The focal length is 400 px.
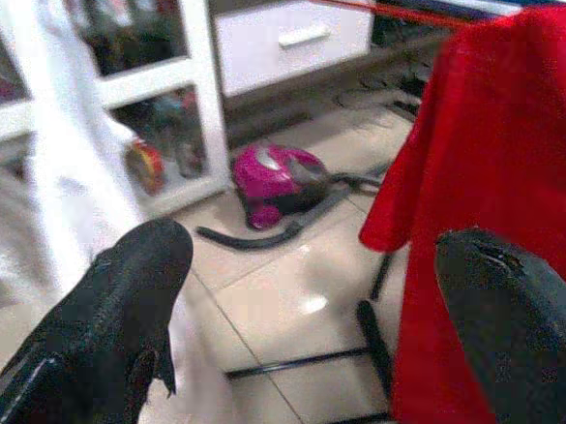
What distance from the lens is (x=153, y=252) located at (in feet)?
0.264

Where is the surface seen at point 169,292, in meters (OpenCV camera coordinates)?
(-0.025, 0.018, 0.087)

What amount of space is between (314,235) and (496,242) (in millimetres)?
963

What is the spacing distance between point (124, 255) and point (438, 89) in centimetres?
30.2

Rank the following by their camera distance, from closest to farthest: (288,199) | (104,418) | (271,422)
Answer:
(104,418), (271,422), (288,199)

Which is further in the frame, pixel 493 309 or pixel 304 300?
pixel 304 300

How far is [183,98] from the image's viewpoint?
959 mm

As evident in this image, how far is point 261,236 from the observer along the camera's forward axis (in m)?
1.050

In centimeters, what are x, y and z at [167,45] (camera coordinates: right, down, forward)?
(-25.4, -36.9, 86.5)

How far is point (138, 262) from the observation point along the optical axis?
0.075m

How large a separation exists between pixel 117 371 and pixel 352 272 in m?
0.920

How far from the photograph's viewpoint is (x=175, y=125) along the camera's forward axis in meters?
1.005

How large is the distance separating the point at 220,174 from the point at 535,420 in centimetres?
109.4

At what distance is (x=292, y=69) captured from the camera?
1102 millimetres

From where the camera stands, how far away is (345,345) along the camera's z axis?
836 millimetres

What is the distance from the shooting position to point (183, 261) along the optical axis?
0.096 m

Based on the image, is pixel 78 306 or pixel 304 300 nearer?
pixel 78 306

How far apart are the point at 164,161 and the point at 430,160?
0.855 metres

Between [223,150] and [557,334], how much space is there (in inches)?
41.57

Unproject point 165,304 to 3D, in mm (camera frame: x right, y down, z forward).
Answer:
(-25, 20, 84)

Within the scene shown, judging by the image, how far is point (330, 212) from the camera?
110.2 centimetres

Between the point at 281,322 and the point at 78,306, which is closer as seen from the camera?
the point at 78,306

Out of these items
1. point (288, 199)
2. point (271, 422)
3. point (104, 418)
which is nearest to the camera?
point (104, 418)
